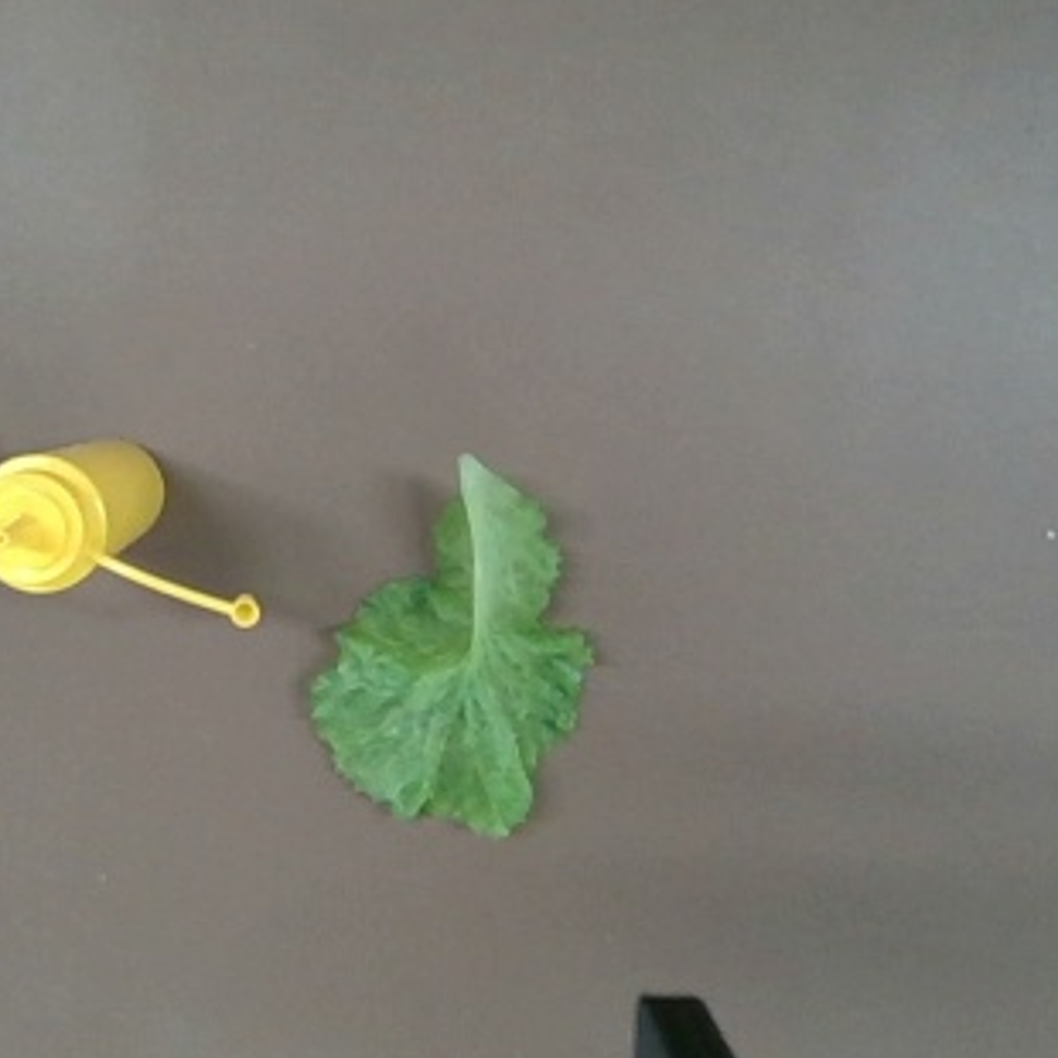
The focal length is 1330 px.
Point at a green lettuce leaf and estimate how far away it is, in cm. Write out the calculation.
Pixel: (441, 708)
Opposite edges: (379, 800), (555, 549)
Size in the image = √((555 − 379)² + (800 − 549)²) = 307 px
Actual size ≈ 13.8 cm
Depth = focal length × actual size / size in the image = 1330 × 13.8 / 307 = 59.8 cm
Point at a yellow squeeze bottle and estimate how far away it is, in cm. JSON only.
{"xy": [52, 520], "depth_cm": 44.2}
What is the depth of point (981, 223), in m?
0.565
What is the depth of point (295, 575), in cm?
59.4
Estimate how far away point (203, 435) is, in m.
0.587
